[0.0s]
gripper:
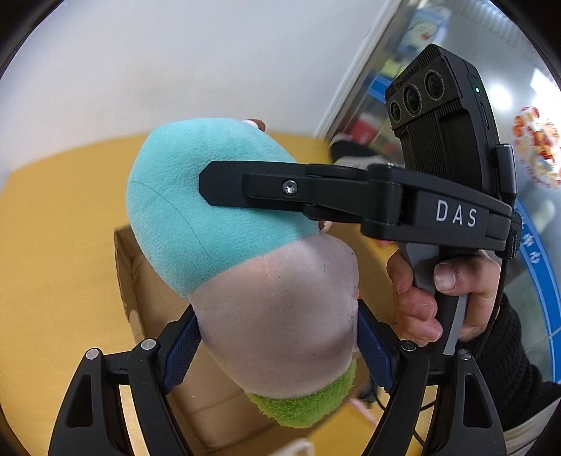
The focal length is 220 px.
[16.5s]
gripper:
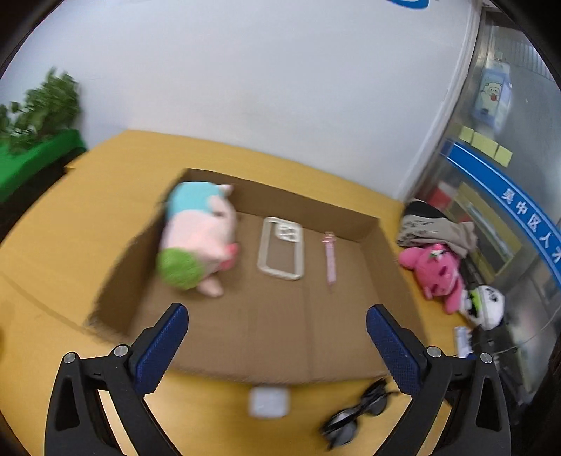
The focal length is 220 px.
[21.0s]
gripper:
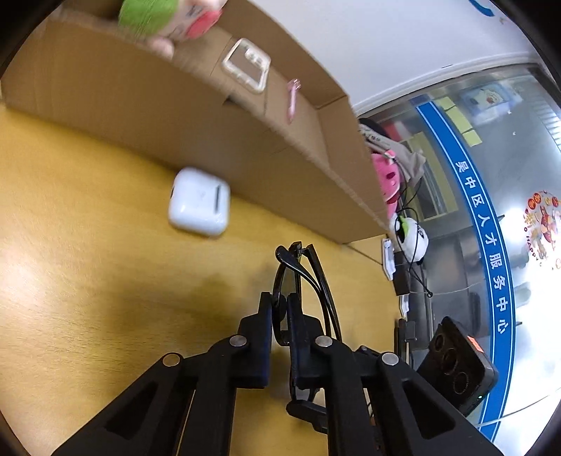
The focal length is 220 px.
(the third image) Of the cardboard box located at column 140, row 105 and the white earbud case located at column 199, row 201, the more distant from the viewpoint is the white earbud case.
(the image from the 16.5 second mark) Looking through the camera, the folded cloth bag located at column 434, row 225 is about 21 in away.
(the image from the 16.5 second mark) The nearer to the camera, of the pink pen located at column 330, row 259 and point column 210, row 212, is point column 210, row 212.
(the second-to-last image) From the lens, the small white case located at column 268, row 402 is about 8 in away.
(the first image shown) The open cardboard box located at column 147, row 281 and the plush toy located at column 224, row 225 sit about 12 in from each other.
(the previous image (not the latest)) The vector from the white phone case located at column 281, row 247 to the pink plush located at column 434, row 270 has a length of 15 in.
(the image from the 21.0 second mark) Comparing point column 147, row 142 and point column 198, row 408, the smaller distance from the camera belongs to point column 198, row 408.
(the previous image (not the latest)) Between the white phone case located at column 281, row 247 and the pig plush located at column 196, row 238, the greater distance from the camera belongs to the white phone case.
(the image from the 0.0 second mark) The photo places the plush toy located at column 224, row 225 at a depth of 3 in.
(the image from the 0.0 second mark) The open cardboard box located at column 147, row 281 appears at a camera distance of 12 in.
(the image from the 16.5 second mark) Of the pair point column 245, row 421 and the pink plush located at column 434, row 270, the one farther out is the pink plush located at column 434, row 270.
